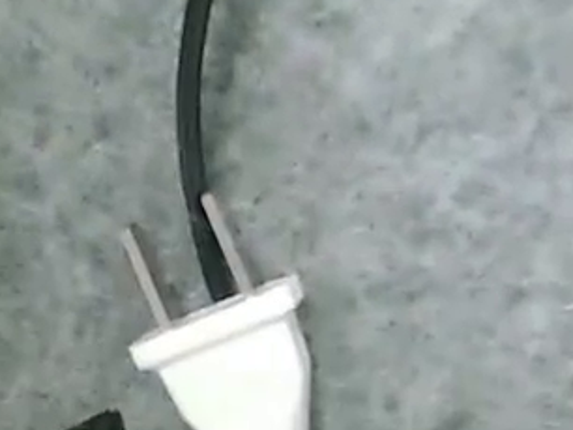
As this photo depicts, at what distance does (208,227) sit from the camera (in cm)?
12.0

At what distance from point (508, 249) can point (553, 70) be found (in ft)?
0.077

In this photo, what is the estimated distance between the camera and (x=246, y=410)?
11.6cm

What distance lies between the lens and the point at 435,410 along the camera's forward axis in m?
0.123

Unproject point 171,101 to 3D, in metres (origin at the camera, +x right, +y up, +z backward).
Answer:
(-0.016, 0.016, -0.120)

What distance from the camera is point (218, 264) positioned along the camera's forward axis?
0.397ft

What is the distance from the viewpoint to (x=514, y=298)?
0.119 metres

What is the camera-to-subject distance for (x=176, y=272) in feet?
0.407

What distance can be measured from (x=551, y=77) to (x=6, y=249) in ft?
0.264

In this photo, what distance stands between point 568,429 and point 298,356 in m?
0.039

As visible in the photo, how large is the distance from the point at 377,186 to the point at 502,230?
0.017 metres

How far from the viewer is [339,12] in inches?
4.55

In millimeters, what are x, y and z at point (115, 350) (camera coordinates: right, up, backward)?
(-26, -21, -127)

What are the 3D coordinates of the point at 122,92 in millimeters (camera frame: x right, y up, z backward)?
(-23, 18, -121)

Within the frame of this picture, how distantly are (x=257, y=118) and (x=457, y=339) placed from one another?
42 mm

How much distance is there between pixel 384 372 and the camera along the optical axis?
0.402 ft

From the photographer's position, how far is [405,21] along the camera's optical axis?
11.5 centimetres
